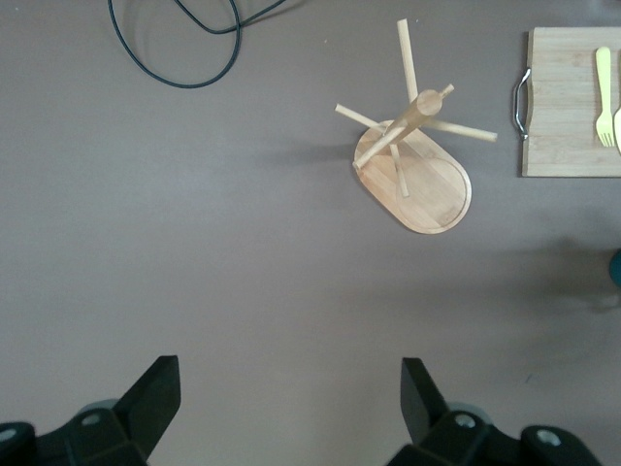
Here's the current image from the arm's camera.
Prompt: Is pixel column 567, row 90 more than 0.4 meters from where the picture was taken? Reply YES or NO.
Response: YES

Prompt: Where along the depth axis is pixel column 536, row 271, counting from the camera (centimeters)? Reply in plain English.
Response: The distance between the lens and pixel column 536, row 271 is 65.1 centimeters.

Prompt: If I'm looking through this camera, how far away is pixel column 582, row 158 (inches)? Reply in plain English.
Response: The distance between the lens and pixel column 582, row 158 is 24.4 inches.

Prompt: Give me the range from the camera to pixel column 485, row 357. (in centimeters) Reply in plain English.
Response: From the lens, pixel column 485, row 357 is about 66.4 centimeters away.

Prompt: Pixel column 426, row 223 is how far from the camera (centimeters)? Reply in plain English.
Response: From the viewpoint of this photo, pixel column 426, row 223 is 63.7 centimeters away.

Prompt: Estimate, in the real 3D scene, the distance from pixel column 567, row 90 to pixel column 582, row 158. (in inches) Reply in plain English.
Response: The actual distance between pixel column 567, row 90 and pixel column 582, row 158 is close to 4.5 inches.

